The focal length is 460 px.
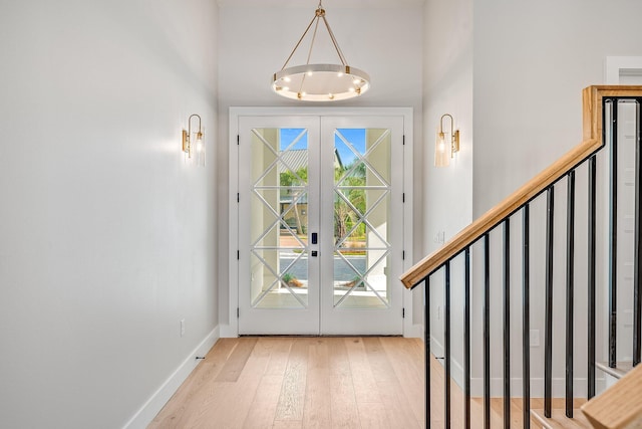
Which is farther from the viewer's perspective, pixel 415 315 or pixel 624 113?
pixel 415 315

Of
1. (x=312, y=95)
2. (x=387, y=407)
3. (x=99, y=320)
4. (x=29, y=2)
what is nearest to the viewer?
(x=29, y=2)

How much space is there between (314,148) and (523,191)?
3000mm

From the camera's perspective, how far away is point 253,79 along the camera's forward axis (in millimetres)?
4438

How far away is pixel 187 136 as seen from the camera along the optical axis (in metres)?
3.38

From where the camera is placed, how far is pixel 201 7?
12.5 feet

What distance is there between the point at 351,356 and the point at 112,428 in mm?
2080

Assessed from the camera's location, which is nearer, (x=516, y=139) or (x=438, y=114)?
(x=516, y=139)

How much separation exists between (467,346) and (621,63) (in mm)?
2419

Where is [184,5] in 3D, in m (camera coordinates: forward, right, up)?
(3.36, -1.00, 1.53)

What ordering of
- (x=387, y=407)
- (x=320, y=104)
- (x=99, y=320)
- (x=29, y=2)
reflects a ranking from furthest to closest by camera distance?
(x=320, y=104)
(x=387, y=407)
(x=99, y=320)
(x=29, y=2)

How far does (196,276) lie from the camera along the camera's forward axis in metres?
3.68

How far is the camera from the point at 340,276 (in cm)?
447

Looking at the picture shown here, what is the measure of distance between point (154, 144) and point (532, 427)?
8.58 ft

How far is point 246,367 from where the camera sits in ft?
11.7

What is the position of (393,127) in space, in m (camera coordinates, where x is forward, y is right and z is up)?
(4.44, 0.70, 0.85)

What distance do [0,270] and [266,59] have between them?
11.3ft

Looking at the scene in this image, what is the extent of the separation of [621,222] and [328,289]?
2.49 m

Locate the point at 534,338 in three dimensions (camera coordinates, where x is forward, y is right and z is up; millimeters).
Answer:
(3021, 1406, -814)

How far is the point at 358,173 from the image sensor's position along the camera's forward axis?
14.6 ft

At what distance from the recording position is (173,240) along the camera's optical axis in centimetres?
309

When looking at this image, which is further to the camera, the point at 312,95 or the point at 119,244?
the point at 312,95

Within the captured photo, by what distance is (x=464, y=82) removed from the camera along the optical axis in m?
3.15
